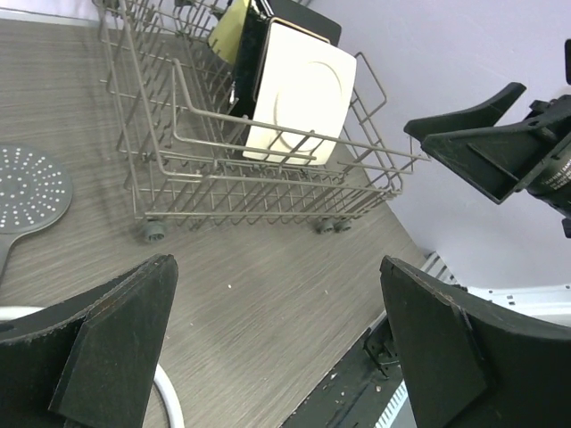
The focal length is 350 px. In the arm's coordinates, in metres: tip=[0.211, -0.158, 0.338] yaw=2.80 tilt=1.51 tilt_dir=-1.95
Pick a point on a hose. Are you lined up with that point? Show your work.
Hose: pixel (9, 312)
Going straight down, the gripper lands at: (115, 382)
Error right in the image ~ -0.114 m
Error up in the image ~ 0.050 m
Image right, in the arm's axes = (cos(yaw), sin(yaw)) = (cos(2.80), sin(2.80)) = (-0.942, 0.335)
Image up, in the arm's axes = (-sin(yaw), cos(yaw)) = (-0.335, -0.942)
Move = error right * image right + error up * image up = -0.114 * (-0.942, 0.335) + 0.050 * (-0.335, -0.942) = (0.091, -0.085) m
Target = tip + move = (0.211, -0.158) + (0.091, -0.085) = (0.302, -0.243) m
Length of the move = sqrt(0.091**2 + (-0.085)**2) = 0.125 m
Lined up (within 0.02 m)? 0.125 >= 0.02, so no
